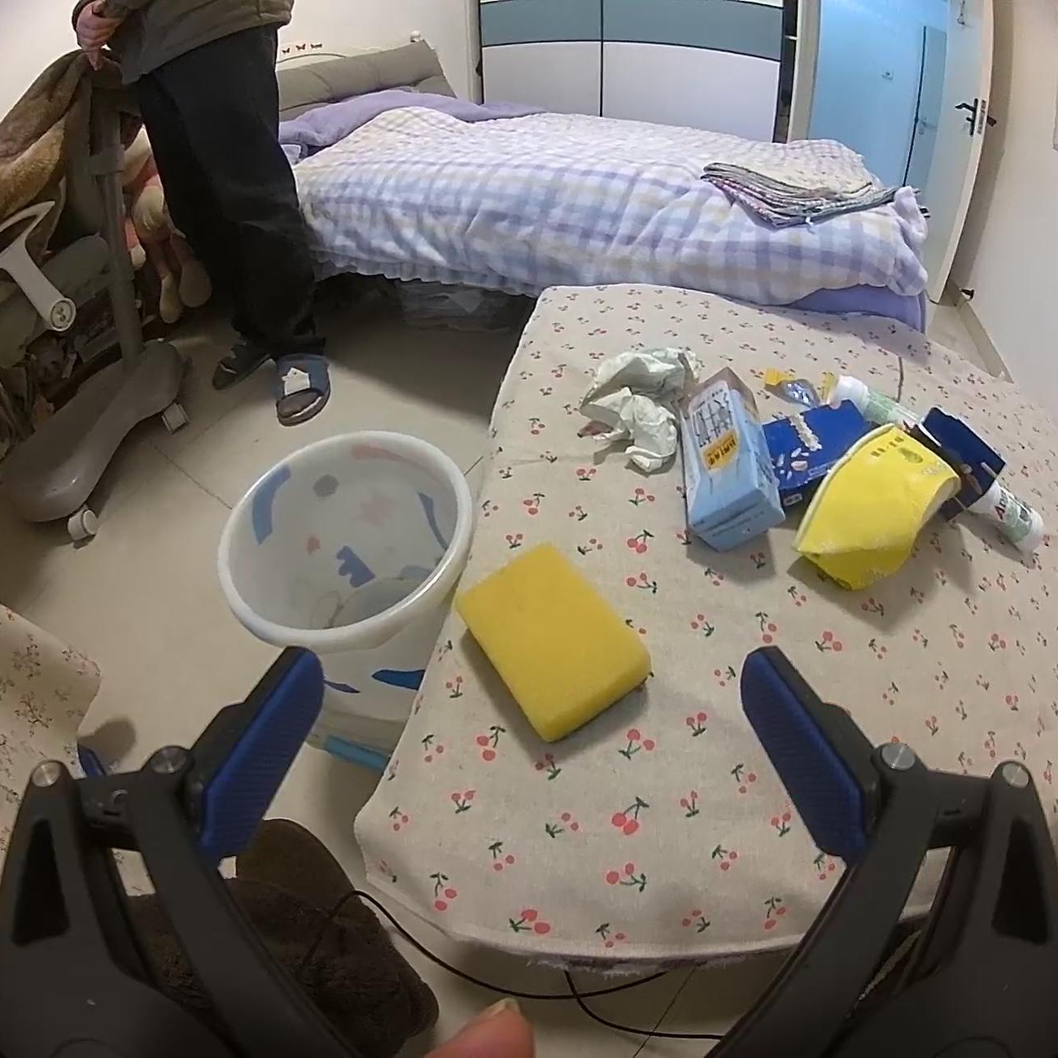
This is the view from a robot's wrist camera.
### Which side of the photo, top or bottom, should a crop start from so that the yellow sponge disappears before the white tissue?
bottom

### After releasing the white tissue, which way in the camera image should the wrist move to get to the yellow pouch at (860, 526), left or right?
right

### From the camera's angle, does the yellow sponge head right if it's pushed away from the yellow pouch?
no

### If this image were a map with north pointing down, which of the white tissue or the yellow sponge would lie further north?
the yellow sponge

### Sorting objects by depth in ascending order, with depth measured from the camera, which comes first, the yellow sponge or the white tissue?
the yellow sponge

